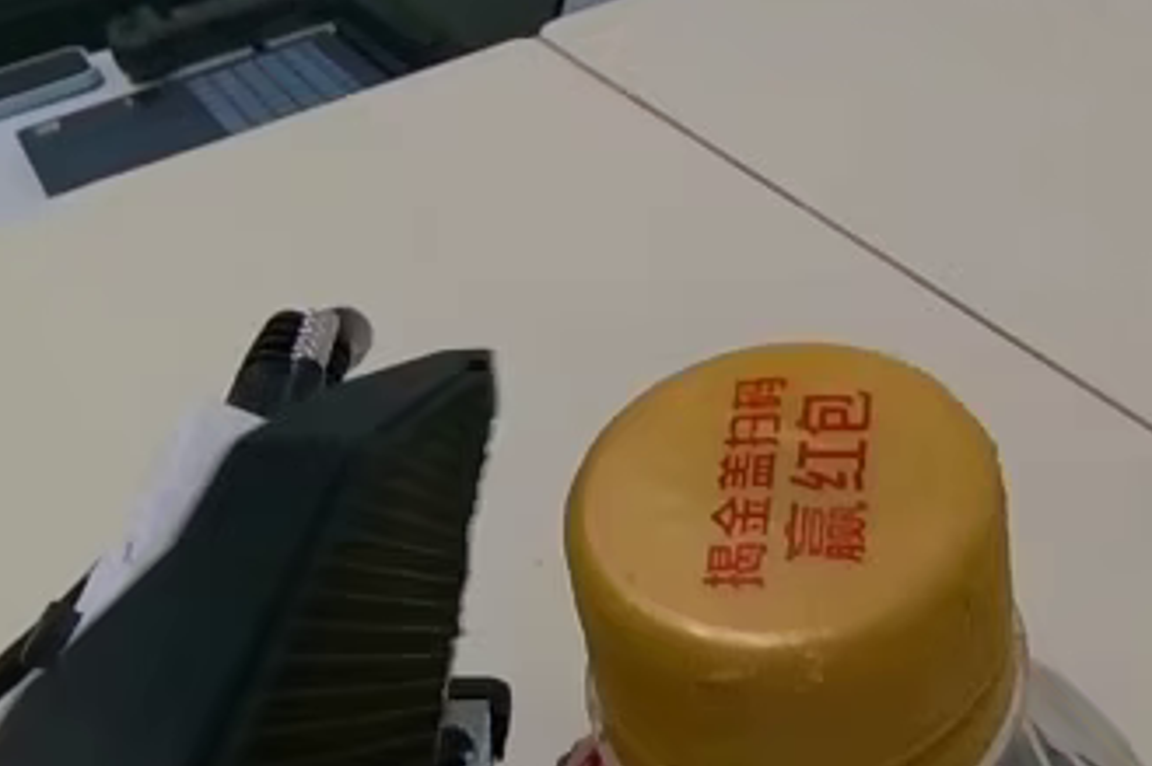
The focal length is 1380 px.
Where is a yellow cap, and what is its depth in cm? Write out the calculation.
Location: (789, 561)
Edges: (582, 619), (1007, 573)
Size in the image = √((1007 − 582)² + (619 − 573)²) = 427 px
True size ≈ 2.7 cm
Depth = focal length × true size ÷ size in the image = 1380 × 2.7 ÷ 427 = 8.7 cm
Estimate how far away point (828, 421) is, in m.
0.092
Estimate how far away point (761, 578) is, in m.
0.081
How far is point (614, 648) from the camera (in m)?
0.085
